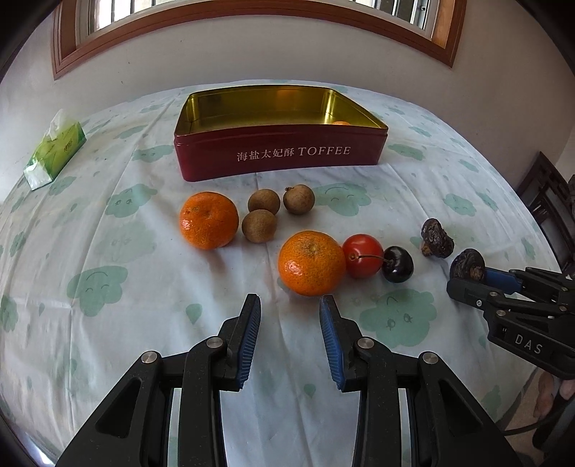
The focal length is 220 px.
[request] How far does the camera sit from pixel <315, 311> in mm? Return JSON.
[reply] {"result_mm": 135}
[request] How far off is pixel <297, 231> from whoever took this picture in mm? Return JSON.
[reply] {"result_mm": 173}
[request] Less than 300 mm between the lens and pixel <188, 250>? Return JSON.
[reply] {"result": true}
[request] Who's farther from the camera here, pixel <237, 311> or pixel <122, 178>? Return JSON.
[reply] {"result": "pixel <122, 178>"}
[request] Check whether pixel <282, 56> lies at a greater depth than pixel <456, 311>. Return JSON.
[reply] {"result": true}
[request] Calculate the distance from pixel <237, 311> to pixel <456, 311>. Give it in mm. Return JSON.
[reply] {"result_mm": 173}
